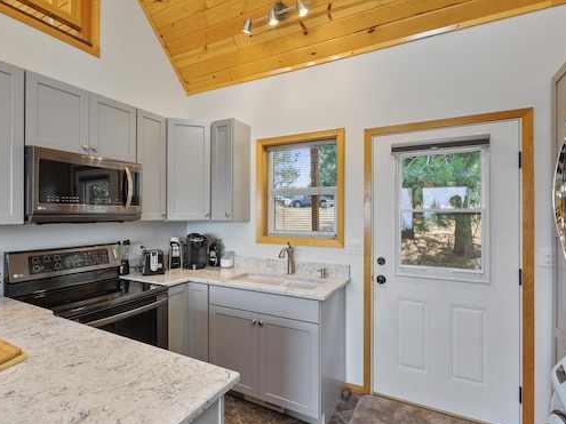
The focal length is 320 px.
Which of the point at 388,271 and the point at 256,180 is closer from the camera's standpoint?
the point at 388,271

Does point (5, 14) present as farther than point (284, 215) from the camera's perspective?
No

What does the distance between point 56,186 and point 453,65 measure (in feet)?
9.05

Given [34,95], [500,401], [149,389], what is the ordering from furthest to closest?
[500,401] > [34,95] > [149,389]

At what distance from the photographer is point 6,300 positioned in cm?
177

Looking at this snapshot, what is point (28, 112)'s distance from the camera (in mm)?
1757

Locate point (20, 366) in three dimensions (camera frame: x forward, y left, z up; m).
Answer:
(0.98, 0.85, -0.50)

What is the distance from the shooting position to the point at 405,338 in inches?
95.7

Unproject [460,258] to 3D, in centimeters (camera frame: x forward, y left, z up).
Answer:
(232, -123, -33)

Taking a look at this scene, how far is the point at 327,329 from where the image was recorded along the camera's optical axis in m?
2.22

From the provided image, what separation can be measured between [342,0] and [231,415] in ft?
10.2

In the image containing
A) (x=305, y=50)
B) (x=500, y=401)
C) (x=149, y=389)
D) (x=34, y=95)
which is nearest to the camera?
(x=149, y=389)

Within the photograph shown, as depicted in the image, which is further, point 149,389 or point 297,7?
point 297,7

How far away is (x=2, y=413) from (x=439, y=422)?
96.8 inches

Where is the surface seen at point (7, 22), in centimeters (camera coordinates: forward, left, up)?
(195, 183, 126)

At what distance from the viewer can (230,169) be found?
2793mm

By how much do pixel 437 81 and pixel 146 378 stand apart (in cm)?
252

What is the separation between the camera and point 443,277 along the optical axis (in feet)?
7.67

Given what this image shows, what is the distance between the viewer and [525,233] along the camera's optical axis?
2131 millimetres

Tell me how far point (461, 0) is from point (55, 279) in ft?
11.0

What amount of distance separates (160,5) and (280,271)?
106 inches

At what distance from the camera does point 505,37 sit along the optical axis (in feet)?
7.13

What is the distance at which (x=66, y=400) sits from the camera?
0.81m
